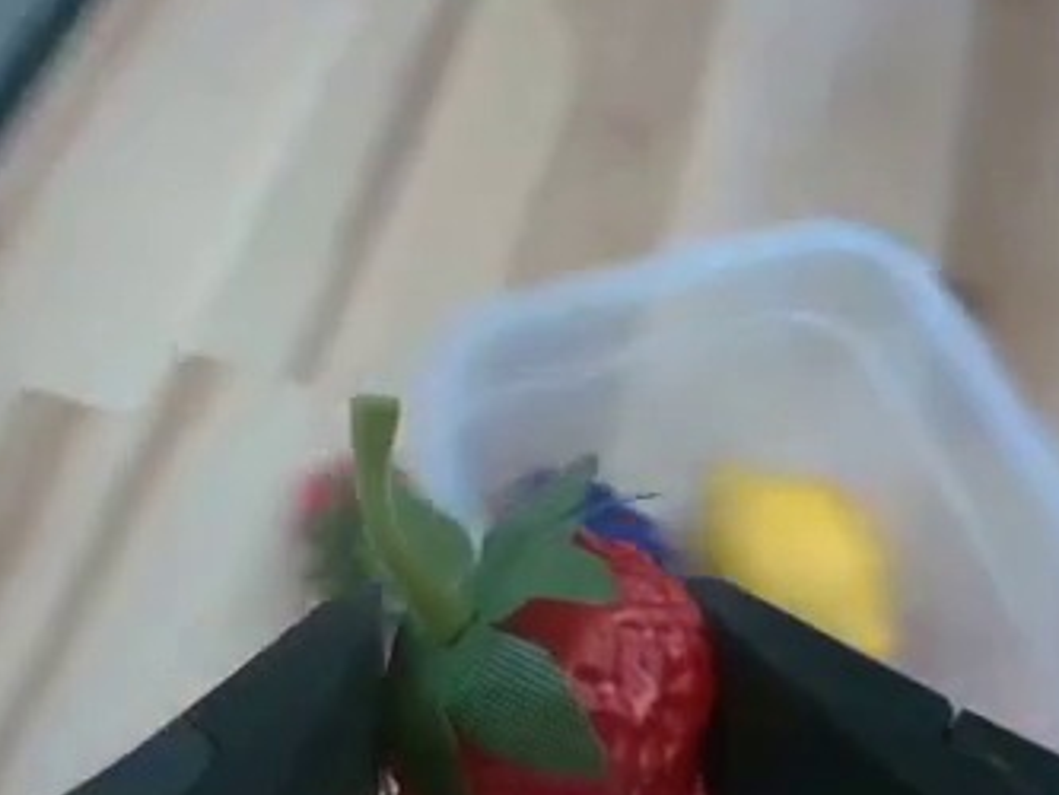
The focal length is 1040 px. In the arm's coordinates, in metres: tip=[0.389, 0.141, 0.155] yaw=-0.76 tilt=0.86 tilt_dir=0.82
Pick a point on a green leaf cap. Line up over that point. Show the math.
Green leaf cap: pixel (449, 580)
Going straight down, the gripper lands at: (537, 618)
Error right in the picture ≈ -0.009 m
Error up in the picture ≈ 0.000 m
Picture right, in the arm's axes = (cos(yaw), sin(yaw)) = (cos(-0.76), sin(-0.76)) = (0.725, -0.689)
Picture up, in the arm's axes = (-sin(yaw), cos(yaw)) = (0.689, 0.725)
Move = error right × picture right + error up × picture up = -0.009 × (0.725, -0.689) + 0.000 × (0.689, 0.725) = (-0.007, 0.006) m
New position = tip + move = (0.389, 0.141) + (-0.007, 0.006) = (0.382, 0.147) m
Distance to move = √((-0.007)² + 0.006²) = 0.009 m
Lined up before moving (within 0.02 m)? 0.009 < 0.02, so yes
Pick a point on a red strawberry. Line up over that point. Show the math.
Red strawberry: pixel (567, 698)
Going straight down, the gripper lands at: (537, 618)
Error right in the picture ≈ 0.001 m
Error up in the picture ≈ -0.013 m
Picture right, in the arm's axes = (cos(yaw), sin(yaw)) = (cos(-0.76), sin(-0.76)) = (0.725, -0.689)
Picture up, in the arm's axes = (-sin(yaw), cos(yaw)) = (0.689, 0.725)
Move = error right × picture right + error up × picture up = 0.001 × (0.725, -0.689) + (-0.013) × (0.689, 0.725) = (-0.008, -0.010) m
New position = tip + move = (0.389, 0.141) + (-0.008, -0.010) = (0.381, 0.131) m
Distance to move = √((-0.008)² + (-0.010)²) = 0.013 m
Lined up before moving (within 0.02 m)? 0.013 < 0.02, so yes
